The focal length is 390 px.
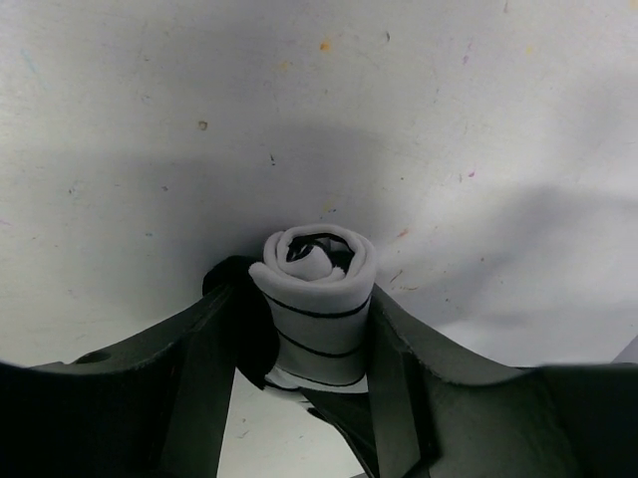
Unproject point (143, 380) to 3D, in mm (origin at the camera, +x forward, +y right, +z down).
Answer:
(65, -29, 23)

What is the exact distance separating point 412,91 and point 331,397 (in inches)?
4.80

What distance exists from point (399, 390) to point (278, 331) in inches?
2.38

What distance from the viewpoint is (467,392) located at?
0.044 m

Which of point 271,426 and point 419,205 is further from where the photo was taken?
point 271,426

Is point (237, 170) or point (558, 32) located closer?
point (237, 170)

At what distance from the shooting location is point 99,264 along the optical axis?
0.409 ft

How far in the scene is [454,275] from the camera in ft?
0.730

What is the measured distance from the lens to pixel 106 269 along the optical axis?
12.7 centimetres

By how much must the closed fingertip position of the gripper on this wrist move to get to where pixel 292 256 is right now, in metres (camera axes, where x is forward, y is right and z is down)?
(-0.015, -0.003, -0.013)

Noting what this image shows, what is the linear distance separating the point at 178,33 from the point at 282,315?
85 mm

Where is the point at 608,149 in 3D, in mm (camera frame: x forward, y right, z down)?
(219, 165, -52)

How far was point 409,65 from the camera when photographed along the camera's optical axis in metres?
0.133

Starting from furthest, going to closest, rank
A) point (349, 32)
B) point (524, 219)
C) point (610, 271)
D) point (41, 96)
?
point (610, 271) > point (524, 219) > point (349, 32) > point (41, 96)

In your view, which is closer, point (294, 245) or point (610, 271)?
point (294, 245)

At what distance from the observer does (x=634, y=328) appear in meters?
0.475

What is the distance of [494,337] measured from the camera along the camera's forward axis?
30.0cm

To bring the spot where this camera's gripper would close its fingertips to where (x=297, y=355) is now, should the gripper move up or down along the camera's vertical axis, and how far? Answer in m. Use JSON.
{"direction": "down", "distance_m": 0.021}

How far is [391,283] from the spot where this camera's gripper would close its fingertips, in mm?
67

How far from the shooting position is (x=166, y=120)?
10.9cm

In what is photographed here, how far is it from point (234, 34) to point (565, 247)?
0.848ft

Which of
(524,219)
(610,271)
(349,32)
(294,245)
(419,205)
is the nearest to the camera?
(349,32)

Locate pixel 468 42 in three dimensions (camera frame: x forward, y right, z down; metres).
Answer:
(0.138, 0.054, -0.071)

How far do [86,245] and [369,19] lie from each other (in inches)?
4.38

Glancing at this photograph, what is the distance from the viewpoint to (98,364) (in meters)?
0.067

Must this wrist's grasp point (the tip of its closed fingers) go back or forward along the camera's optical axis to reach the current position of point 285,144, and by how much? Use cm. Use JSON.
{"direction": "back", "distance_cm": 2.0}
